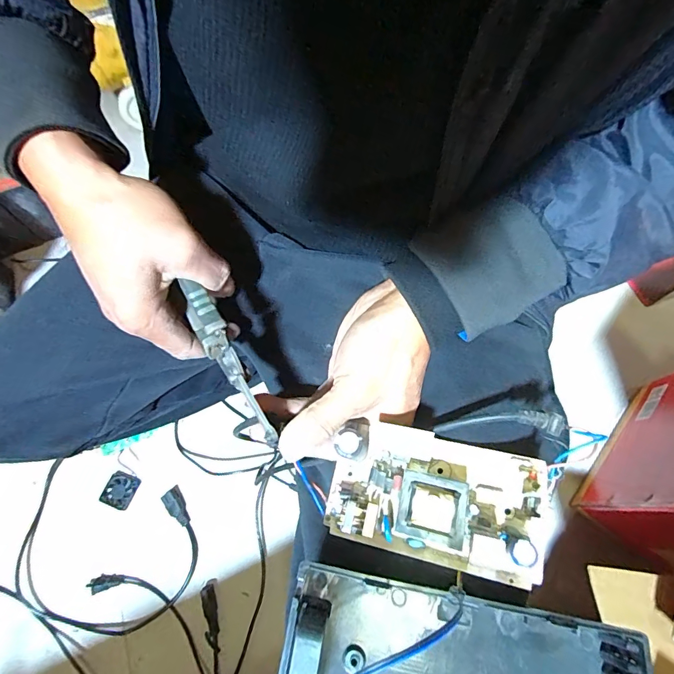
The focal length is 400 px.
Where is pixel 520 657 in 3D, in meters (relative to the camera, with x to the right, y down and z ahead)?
(0.097, 0.169, 0.211)

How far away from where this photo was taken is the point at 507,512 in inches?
9.29

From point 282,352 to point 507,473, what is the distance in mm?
198

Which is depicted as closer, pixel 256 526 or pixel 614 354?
pixel 256 526

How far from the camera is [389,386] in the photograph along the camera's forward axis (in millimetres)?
248

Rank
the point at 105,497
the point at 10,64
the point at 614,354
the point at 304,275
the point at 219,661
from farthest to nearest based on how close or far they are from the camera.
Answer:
the point at 614,354
the point at 105,497
the point at 219,661
the point at 304,275
the point at 10,64

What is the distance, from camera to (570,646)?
0.693 feet

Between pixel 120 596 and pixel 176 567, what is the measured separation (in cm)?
8.7

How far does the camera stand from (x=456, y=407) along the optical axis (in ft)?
0.903

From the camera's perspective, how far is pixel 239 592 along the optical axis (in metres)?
0.627

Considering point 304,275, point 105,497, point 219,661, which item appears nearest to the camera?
point 304,275

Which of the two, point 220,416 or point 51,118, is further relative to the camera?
point 220,416

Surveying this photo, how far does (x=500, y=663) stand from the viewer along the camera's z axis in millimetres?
211

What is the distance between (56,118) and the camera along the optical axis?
0.230 metres

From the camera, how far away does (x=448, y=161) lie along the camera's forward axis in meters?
0.228

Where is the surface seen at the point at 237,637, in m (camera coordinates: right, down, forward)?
(-0.150, 0.451, 0.602)

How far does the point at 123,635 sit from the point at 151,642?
0.142 ft

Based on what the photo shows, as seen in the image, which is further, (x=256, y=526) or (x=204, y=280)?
(x=256, y=526)

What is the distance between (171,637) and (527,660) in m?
0.593

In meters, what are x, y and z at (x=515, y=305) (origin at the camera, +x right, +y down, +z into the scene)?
(0.114, -0.020, 0.257)

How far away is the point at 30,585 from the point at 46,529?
3.07 inches

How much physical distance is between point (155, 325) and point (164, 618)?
1.891ft

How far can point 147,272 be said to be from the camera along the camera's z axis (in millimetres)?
242
